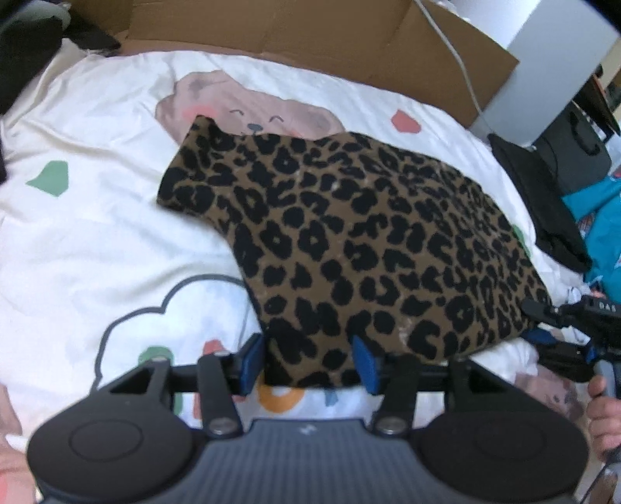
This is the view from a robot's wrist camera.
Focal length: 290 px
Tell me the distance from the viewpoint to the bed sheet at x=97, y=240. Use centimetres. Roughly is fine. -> 15 cm
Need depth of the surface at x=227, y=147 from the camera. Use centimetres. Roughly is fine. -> 22 cm
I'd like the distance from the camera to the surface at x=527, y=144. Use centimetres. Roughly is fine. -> 48 cm
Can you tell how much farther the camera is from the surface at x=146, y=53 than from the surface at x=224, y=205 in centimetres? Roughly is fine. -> 10 cm
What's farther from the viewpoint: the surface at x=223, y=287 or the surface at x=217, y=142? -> the surface at x=217, y=142
